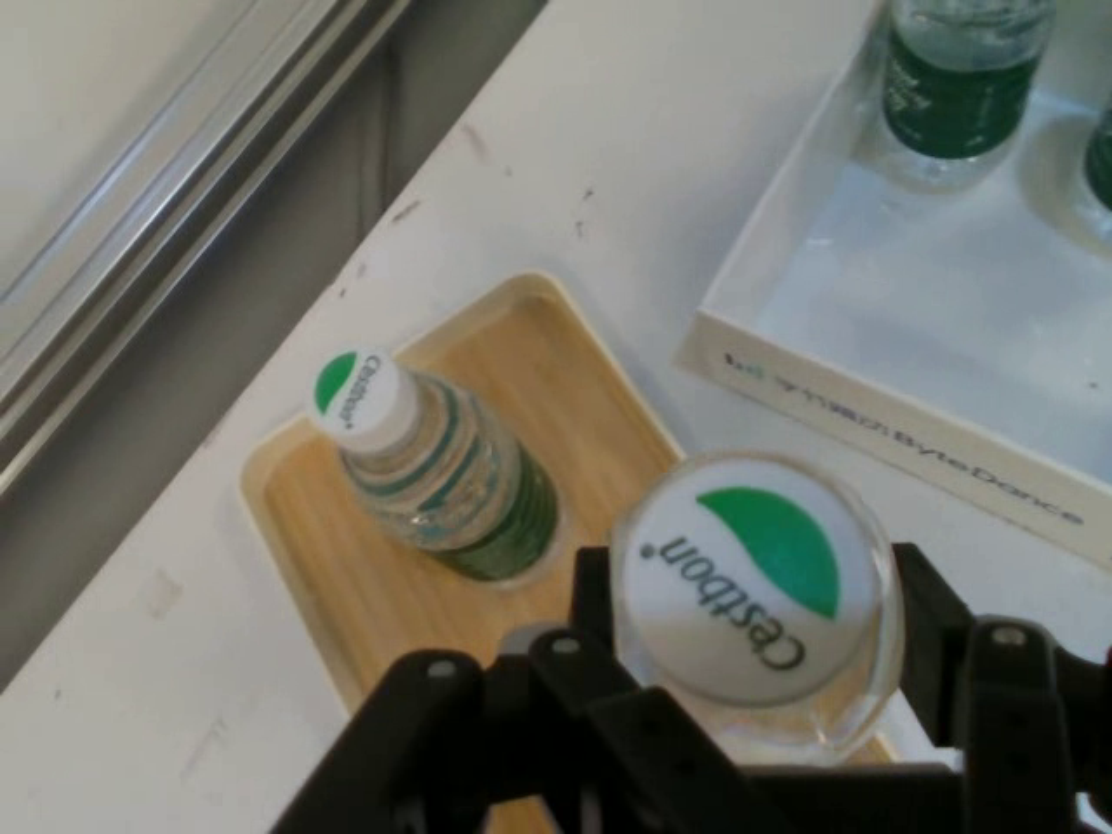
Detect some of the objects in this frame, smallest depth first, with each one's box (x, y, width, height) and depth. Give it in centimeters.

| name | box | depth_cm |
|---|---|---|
| white cardboard box | [681, 0, 431, 570] | 47.1 |
| wooden tray | [242, 275, 439, 436] | 49.8 |

